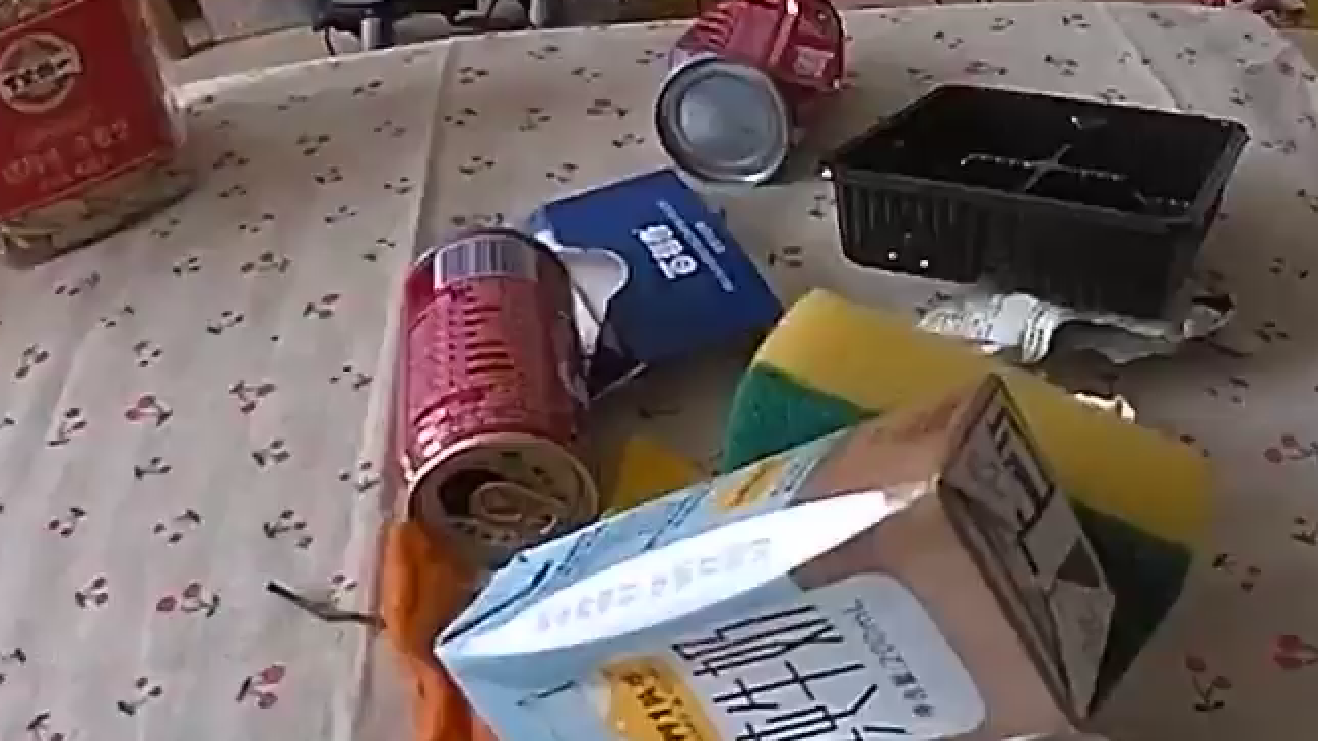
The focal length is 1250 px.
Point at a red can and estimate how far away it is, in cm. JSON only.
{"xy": [490, 386], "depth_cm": 30.1}
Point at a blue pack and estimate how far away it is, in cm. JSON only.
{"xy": [663, 262], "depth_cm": 38.4}
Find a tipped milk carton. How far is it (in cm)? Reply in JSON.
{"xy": [732, 656], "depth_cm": 20.5}
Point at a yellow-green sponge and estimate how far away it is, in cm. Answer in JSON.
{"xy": [1103, 467], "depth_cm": 21.8}
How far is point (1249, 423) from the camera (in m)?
0.356
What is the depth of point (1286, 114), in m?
0.494
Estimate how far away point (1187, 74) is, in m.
0.504
